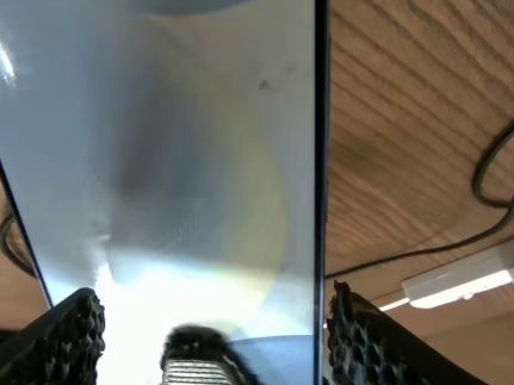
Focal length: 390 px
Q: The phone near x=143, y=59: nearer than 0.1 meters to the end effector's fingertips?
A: Yep
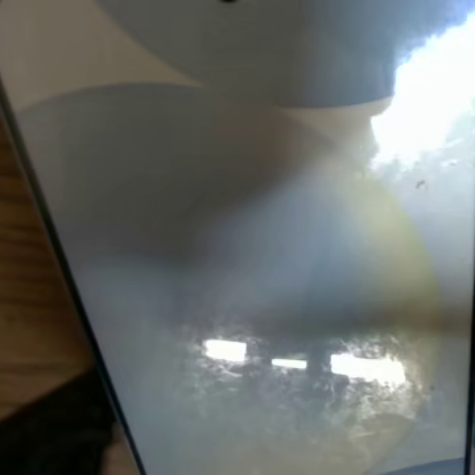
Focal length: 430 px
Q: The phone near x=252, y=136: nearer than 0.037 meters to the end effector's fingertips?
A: Nope
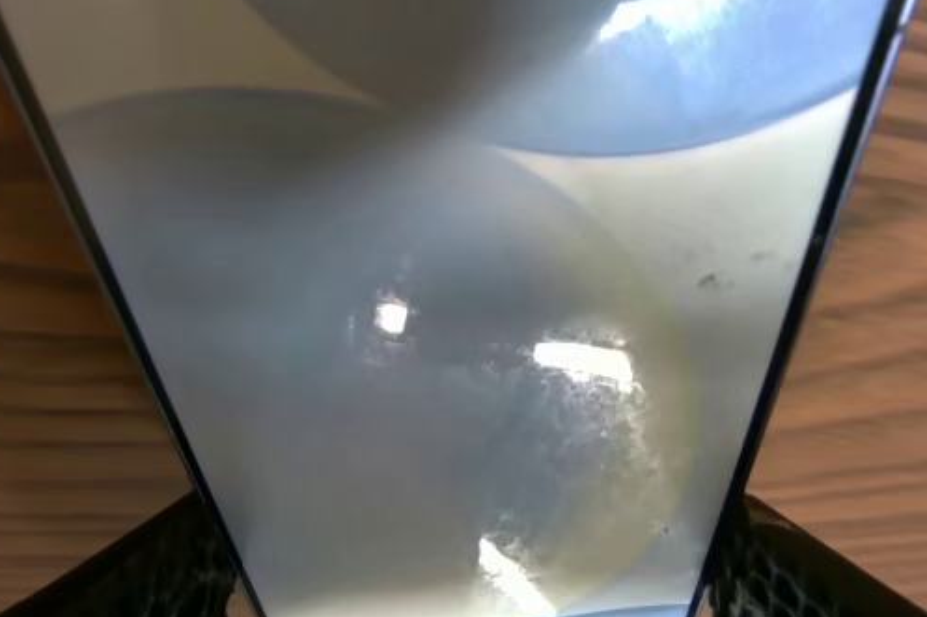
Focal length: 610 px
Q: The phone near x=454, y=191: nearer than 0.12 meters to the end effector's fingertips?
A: Yep
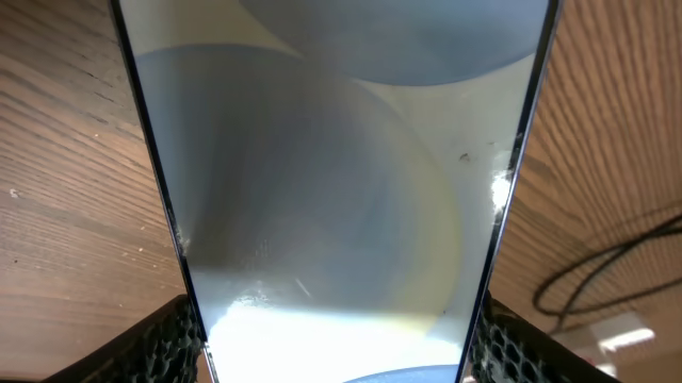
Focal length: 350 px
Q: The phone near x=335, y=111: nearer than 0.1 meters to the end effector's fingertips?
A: Yep
